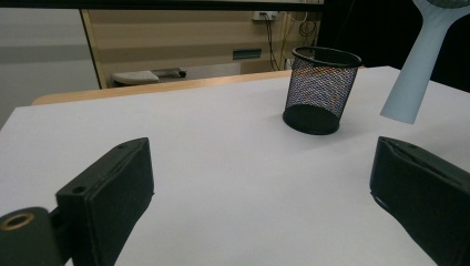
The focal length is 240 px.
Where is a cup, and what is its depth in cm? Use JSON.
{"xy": [325, 67], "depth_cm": 27.6}
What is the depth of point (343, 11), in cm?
124.0
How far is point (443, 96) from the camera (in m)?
0.477
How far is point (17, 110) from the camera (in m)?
0.335
